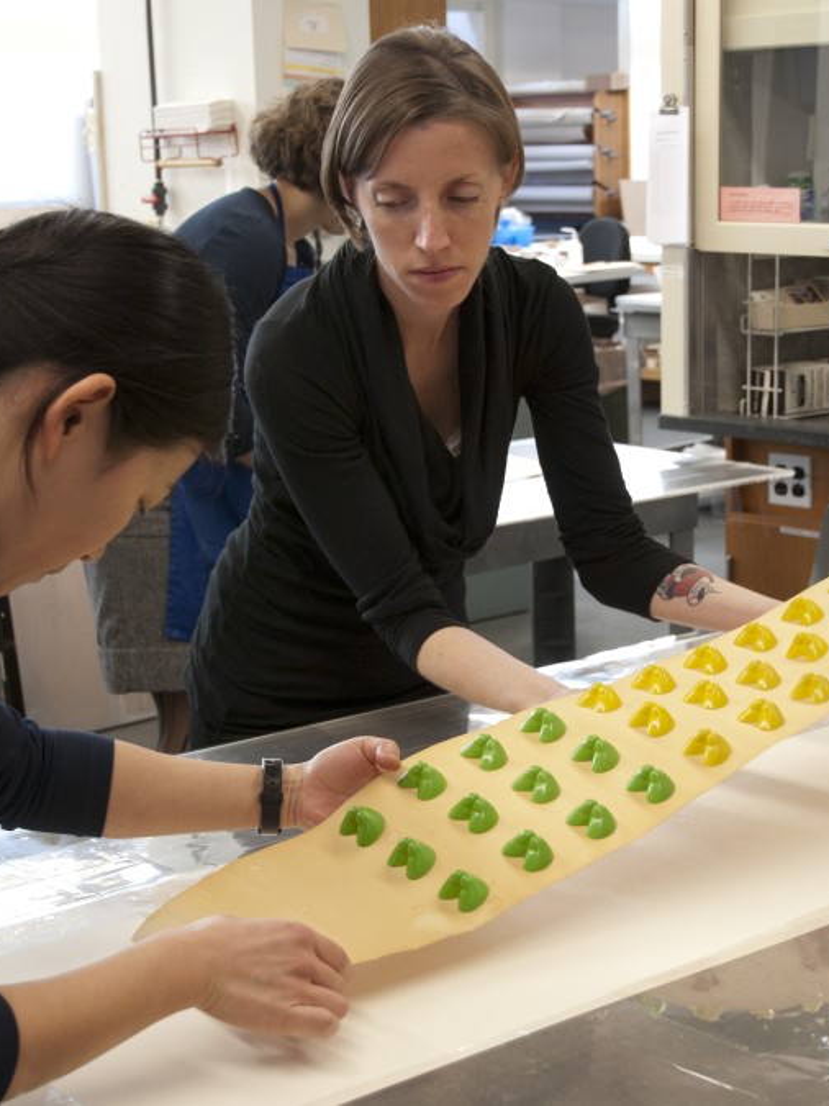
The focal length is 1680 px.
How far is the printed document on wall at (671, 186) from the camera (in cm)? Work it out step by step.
Edges: (668, 109), (668, 245)
Real size ≈ 24.6 cm
Apparent size = 245 - 109 = 136 px
Distance from the camera = focal length · real size / apparent size = 1680 · 24.6 / 136 = 303.9 cm
